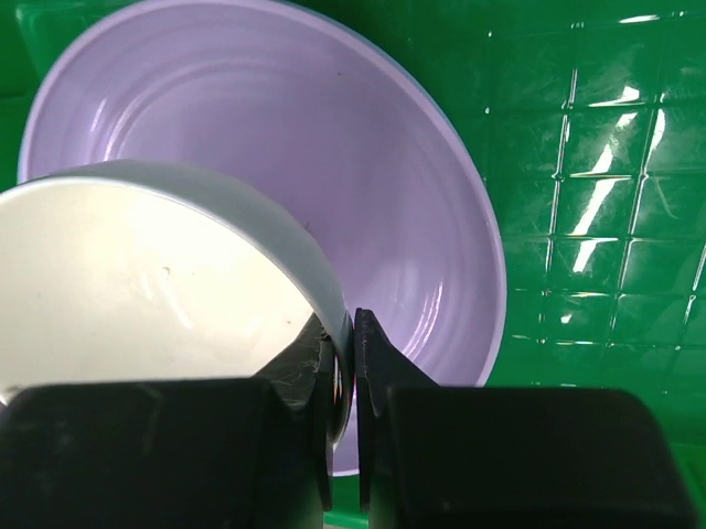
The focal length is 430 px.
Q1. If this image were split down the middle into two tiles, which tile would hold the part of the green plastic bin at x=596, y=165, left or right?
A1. Right

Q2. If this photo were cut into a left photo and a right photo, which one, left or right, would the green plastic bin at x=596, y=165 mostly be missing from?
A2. Left

